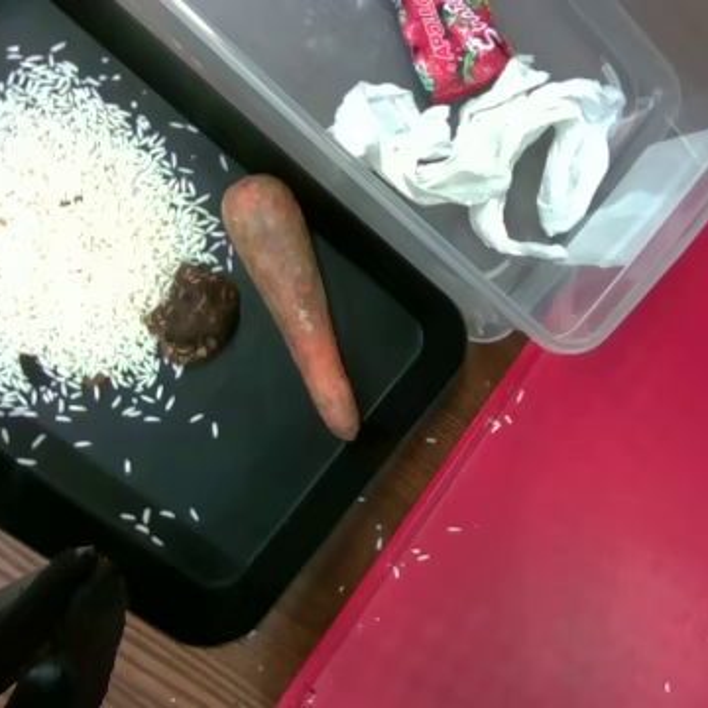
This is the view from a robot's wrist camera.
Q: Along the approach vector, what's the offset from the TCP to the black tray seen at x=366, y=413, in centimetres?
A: About 20.5 centimetres.
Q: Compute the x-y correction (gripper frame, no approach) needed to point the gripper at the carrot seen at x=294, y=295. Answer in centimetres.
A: Left: 5.8 centimetres, down: 2.7 centimetres.
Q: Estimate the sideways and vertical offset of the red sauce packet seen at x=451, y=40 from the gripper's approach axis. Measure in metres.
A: Right: 0.012 metres, up: 0.074 metres.
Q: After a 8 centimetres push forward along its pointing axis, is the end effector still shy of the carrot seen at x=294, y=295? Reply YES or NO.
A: YES.
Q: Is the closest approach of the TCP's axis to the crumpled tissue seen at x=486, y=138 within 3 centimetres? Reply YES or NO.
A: NO.
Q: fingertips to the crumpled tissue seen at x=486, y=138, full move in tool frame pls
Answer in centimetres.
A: Right: 2.8 centimetres, up: 3.2 centimetres, forward: 24.4 centimetres.
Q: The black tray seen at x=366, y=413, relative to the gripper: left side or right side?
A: Left.
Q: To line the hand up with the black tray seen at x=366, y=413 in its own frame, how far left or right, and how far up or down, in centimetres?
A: Left: 3.0 centimetres, down: 9.5 centimetres.
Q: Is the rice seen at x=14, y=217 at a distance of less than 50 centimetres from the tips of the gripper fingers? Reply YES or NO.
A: YES.
